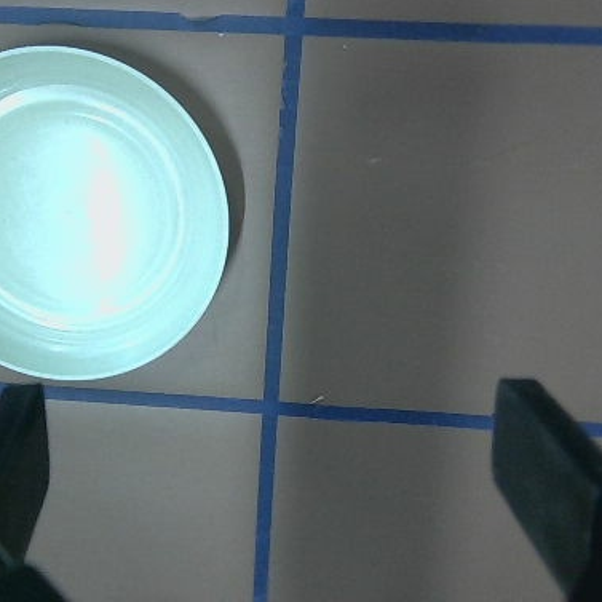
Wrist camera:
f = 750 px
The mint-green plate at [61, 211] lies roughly 30.4 centimetres from the fingertips.
